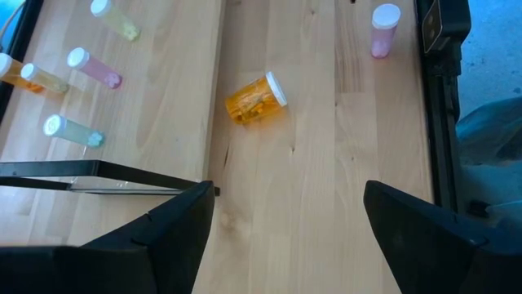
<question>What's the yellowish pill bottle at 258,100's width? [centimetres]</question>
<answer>4.3 centimetres.</answer>
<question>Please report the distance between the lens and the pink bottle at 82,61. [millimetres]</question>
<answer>322 millimetres.</answer>
